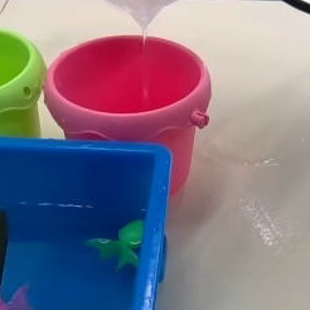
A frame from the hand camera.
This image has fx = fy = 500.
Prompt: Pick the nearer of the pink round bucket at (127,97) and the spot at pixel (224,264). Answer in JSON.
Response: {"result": "spot at pixel (224,264)"}

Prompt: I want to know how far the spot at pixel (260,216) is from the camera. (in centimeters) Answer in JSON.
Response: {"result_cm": 38.2}

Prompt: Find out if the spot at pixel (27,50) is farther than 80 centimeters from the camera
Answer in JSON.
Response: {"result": false}

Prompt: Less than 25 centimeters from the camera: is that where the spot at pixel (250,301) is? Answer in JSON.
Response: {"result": false}

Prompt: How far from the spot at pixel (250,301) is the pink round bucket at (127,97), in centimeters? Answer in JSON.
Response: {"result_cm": 19.5}

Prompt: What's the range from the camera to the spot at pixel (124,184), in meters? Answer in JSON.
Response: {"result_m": 0.320}

